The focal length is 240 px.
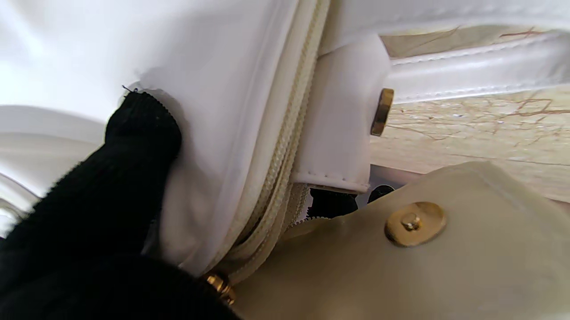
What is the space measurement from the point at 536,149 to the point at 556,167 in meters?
0.07

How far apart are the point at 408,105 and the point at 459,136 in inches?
3.26

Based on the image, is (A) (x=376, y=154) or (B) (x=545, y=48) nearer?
(B) (x=545, y=48)

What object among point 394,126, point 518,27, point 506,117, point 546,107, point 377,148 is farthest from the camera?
point 377,148

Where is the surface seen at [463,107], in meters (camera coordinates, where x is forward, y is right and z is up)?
(0.182, 0.140, 0.046)

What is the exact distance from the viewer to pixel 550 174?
0.28 m

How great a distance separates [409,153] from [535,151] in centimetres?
12.7

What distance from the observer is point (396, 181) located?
0.46 metres

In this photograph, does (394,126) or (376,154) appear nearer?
(394,126)

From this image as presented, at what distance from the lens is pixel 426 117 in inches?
8.43

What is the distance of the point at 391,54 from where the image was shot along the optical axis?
0.14m

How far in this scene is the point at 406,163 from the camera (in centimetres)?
39.7

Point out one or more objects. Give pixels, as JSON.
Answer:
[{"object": "cream zipper", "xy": [285, 134]}]

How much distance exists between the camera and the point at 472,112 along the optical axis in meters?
0.19

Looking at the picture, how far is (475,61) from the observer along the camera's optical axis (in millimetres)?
124

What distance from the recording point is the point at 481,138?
231 millimetres

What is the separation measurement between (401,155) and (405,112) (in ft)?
0.53

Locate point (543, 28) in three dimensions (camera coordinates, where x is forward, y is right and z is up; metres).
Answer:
(0.100, 0.112, 0.059)
